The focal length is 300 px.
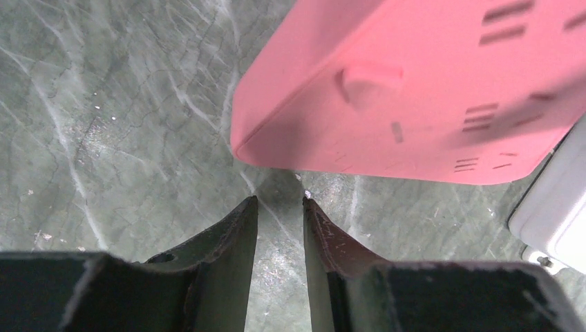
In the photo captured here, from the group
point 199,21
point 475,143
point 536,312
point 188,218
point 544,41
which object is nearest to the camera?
point 536,312

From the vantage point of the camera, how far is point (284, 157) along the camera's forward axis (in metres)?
0.12

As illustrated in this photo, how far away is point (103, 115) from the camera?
13.3 cm

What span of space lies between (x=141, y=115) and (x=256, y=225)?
7.3 centimetres

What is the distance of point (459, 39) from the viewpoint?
0.07 m

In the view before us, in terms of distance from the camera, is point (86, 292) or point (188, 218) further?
point (188, 218)

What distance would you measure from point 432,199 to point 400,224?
0.02m

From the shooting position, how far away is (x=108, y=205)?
0.14 metres

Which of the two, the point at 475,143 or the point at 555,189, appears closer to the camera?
the point at 475,143

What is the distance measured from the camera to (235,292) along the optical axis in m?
0.09

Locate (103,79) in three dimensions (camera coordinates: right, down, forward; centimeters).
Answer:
(-8.3, -3.9, 13.0)

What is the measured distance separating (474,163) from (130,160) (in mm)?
152

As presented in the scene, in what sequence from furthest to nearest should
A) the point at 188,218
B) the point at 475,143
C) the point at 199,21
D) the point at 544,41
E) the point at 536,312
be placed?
the point at 188,218 → the point at 199,21 → the point at 475,143 → the point at 544,41 → the point at 536,312

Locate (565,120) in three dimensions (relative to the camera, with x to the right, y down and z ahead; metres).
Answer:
(0.087, -0.015, 0.094)

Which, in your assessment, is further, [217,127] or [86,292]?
[217,127]

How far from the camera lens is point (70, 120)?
0.13 m

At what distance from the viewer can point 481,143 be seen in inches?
4.17

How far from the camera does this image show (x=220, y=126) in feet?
0.46

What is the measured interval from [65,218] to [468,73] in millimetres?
174

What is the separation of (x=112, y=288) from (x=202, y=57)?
4.67 inches

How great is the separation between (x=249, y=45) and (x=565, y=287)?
25.4 cm

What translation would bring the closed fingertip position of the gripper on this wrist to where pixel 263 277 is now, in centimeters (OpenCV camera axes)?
(-1.0, 4.3, 1.5)

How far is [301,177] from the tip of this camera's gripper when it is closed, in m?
0.02

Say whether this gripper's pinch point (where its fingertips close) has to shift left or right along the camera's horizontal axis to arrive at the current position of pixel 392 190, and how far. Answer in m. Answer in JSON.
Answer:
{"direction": "right", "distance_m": 0.061}

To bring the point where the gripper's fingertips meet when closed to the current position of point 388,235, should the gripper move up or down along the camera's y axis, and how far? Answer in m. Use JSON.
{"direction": "down", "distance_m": 0.021}

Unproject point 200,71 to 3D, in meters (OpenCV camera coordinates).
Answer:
(-0.041, -0.043, 0.134)

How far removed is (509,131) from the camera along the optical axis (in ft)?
0.32
